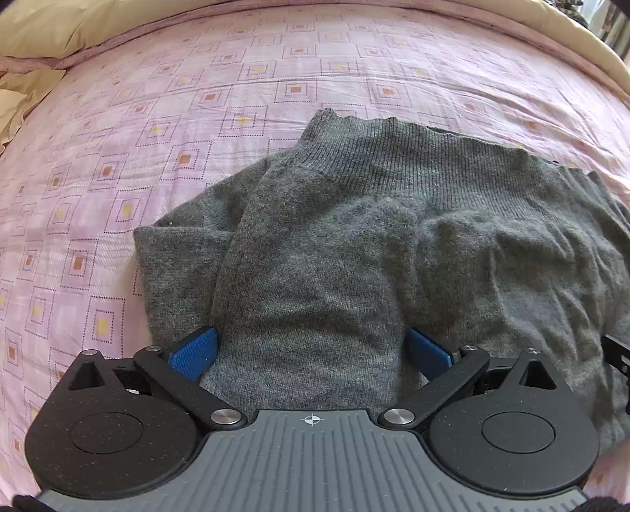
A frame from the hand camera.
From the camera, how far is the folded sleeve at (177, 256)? 14.6 cm.
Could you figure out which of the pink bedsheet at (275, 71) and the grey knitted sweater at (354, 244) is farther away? The pink bedsheet.
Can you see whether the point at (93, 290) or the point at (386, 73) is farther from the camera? The point at (386, 73).
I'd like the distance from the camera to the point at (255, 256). 14.3 cm.
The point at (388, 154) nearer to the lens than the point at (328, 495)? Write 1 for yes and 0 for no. 0
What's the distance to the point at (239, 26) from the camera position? 29.0 cm.
